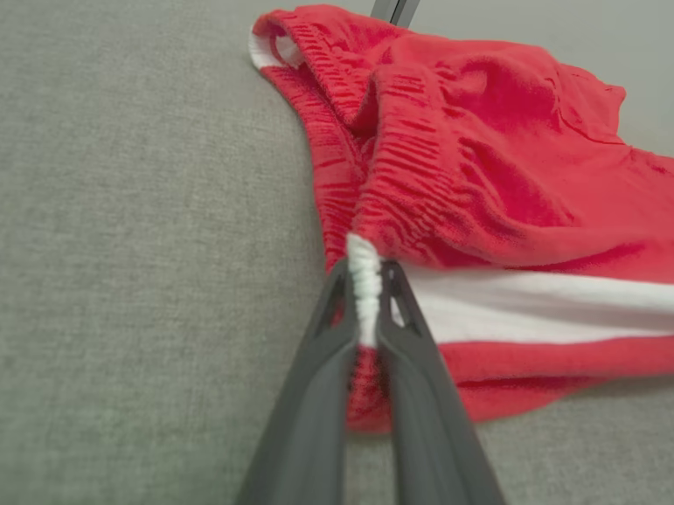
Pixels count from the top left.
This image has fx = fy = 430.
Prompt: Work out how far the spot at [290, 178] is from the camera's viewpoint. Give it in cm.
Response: The camera is 16.0 cm from the spot at [290, 178].

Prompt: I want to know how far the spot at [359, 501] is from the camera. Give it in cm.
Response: Roughly 9.9 cm from the viewpoint.

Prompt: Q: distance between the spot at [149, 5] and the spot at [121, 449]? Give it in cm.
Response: Looks like 22.0 cm.

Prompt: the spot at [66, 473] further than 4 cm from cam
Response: yes

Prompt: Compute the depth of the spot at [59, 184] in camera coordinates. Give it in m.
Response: Approximately 0.132 m.

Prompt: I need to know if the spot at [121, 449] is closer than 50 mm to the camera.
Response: no

